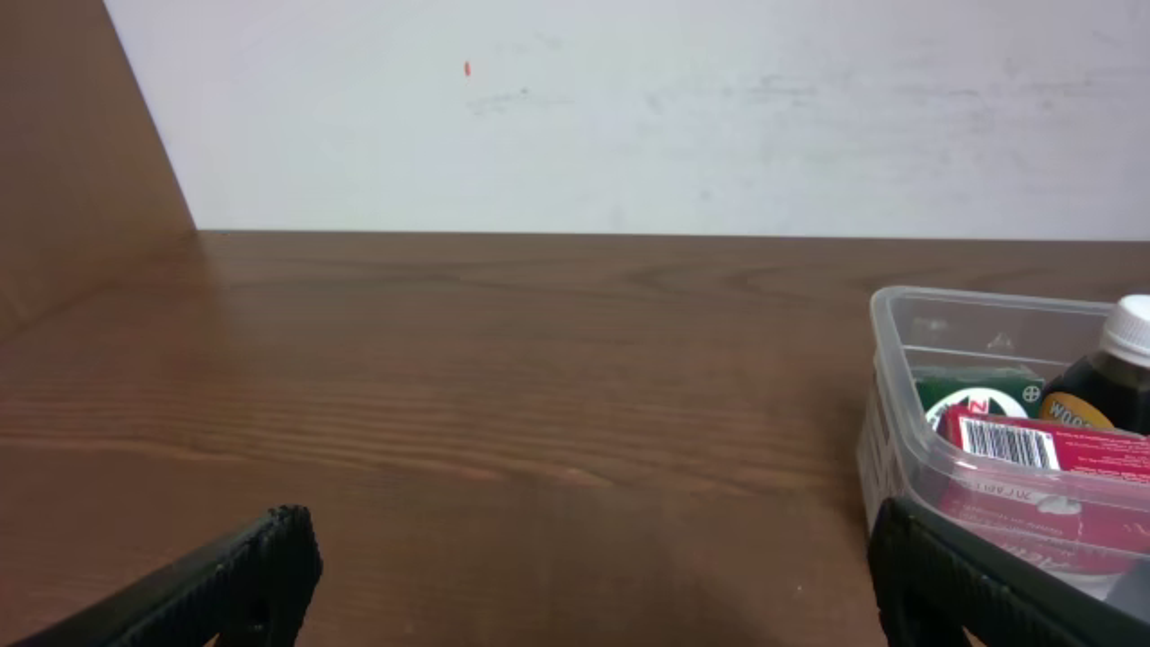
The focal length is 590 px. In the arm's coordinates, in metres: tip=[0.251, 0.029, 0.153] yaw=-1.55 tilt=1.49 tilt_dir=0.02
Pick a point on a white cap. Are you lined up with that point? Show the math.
White cap: pixel (1123, 342)
Spot straight below the gripper: below the image
Offset right in the image ≈ 0.230 m
Offset up in the image ≈ 0.143 m
Image right, in the arm's axes = (cos(yaw), sin(yaw)) = (cos(-1.55), sin(-1.55)) = (0.021, -1.000)
Image up, in the arm's axes = (-sin(yaw), cos(yaw)) = (1.000, 0.021)
Move = offset right · image right + offset up · image up = 0.230 · (0.021, -1.000) + 0.143 · (1.000, 0.021) = (0.148, -0.227) m
New position = tip + move = (0.251, 0.029) + (0.148, -0.227) = (0.399, -0.198) m
Distance to move = √(0.148² + (-0.227)²) = 0.271 m
Lined up (within 0.02 m)? 0.271 ≥ 0.02, so no
